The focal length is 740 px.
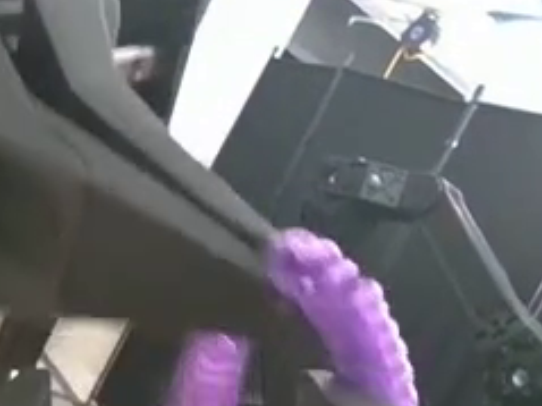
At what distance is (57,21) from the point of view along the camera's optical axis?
0.490 feet

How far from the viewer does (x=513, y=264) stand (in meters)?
1.98

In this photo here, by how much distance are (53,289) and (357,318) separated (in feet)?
0.17

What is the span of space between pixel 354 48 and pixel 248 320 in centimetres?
399.4

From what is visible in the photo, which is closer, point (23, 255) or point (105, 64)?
point (23, 255)

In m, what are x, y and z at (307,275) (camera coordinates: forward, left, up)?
(0.115, -0.005, -0.011)

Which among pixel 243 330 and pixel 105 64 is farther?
pixel 105 64

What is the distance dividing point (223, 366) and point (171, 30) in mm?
113

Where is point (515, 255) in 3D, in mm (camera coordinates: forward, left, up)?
(1983, -592, -137)

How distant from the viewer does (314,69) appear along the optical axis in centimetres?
276.0

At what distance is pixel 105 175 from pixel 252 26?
3630 mm

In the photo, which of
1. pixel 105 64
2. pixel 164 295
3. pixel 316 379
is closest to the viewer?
pixel 316 379

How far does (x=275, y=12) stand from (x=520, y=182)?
1.97 meters

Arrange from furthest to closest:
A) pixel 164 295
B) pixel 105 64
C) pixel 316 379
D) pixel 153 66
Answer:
pixel 153 66 > pixel 105 64 > pixel 164 295 > pixel 316 379

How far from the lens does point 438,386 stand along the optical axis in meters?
1.98

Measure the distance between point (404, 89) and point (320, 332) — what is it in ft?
7.86

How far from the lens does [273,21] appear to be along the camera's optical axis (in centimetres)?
371.6

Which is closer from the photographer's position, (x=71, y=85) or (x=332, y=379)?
(x=332, y=379)

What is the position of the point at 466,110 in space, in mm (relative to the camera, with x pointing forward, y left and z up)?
(2263, -530, 253)

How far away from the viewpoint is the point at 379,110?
2469mm

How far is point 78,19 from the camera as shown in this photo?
153 millimetres

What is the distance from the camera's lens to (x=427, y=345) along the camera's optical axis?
2.04m

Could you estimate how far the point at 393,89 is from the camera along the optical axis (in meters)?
2.48
